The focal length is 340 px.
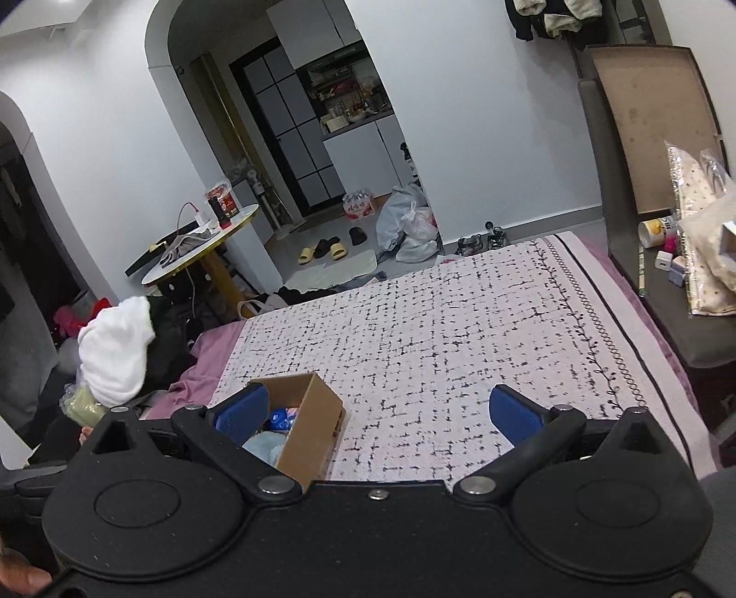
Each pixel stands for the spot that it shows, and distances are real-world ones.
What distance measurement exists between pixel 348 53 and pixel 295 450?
2.999m

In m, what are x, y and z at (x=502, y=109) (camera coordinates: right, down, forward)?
(0.569, -0.890, 1.318)

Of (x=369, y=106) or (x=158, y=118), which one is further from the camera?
(x=369, y=106)

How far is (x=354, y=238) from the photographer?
2434mm

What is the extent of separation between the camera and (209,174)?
1.784 m

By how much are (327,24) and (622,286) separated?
2902mm

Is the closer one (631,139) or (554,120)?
(631,139)

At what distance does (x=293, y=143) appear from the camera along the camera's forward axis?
3181 millimetres

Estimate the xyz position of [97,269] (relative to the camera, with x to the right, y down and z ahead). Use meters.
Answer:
(-1.516, -0.185, 1.386)

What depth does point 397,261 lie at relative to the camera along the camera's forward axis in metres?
1.944

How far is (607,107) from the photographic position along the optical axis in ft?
1.810

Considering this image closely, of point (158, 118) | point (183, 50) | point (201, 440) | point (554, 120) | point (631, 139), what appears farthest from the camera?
point (183, 50)

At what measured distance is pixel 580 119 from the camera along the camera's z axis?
1.256m

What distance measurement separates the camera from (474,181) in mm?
1558

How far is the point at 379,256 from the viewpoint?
2.073 meters

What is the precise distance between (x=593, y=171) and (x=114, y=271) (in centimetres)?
257.8

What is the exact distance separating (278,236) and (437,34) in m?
2.596

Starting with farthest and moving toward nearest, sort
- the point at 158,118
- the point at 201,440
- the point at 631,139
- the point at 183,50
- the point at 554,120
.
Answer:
the point at 183,50
the point at 158,118
the point at 554,120
the point at 631,139
the point at 201,440

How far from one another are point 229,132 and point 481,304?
11.240 feet

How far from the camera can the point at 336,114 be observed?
274.2 centimetres

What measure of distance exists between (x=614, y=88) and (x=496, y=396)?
2.676 ft

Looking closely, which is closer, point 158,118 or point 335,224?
point 158,118

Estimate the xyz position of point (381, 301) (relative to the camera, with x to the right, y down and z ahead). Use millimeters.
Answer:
(8, -5, 792)
